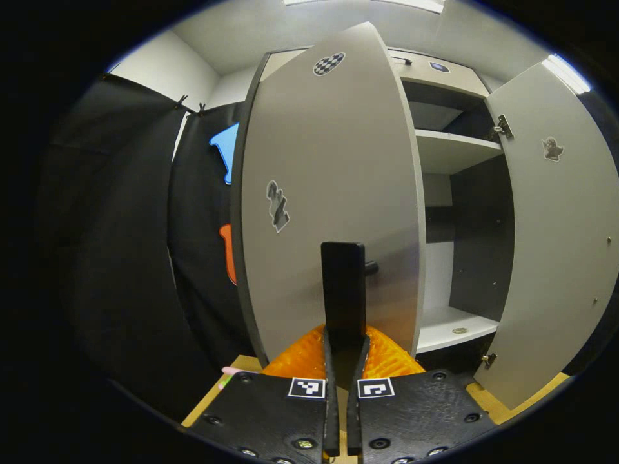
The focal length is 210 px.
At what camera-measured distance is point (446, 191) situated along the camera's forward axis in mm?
486

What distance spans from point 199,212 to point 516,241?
978 millimetres

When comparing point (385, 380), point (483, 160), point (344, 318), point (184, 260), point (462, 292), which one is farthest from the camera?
point (184, 260)

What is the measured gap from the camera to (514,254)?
0.229 meters

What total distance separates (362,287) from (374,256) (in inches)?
2.33

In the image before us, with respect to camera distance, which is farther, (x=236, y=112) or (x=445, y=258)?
(x=236, y=112)

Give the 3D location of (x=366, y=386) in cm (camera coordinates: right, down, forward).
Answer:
(1.9, 6.9, 5.7)

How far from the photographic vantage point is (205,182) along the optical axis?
0.764 m

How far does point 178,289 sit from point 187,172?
563 mm

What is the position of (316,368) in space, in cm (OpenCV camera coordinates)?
(0.0, 7.7, 8.2)

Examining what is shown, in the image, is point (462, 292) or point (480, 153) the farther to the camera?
point (462, 292)

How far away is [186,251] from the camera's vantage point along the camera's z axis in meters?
0.756

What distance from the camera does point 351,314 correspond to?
11.1 centimetres

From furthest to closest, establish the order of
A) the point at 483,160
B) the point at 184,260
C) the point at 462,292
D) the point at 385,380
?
the point at 184,260 > the point at 462,292 > the point at 483,160 > the point at 385,380

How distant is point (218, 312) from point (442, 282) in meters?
0.851

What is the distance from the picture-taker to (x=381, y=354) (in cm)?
8.8

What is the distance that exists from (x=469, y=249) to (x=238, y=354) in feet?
3.344

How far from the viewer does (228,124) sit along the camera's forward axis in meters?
0.765

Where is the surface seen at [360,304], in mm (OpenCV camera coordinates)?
(28, 48, 110)

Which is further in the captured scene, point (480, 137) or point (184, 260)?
point (184, 260)

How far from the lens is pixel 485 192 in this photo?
0.320 m

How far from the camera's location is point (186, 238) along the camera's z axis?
75.6cm

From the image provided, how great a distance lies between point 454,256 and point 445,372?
55.4cm
